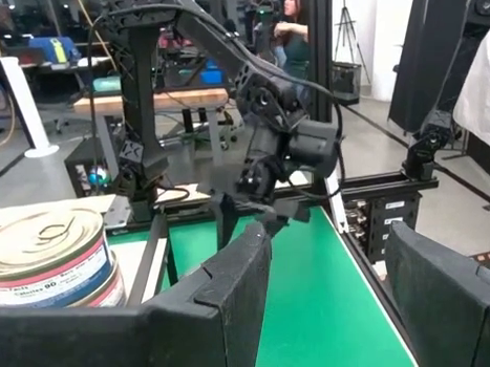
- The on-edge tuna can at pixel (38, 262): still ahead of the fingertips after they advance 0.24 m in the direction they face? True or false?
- false
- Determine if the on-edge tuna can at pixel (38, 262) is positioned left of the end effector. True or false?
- true
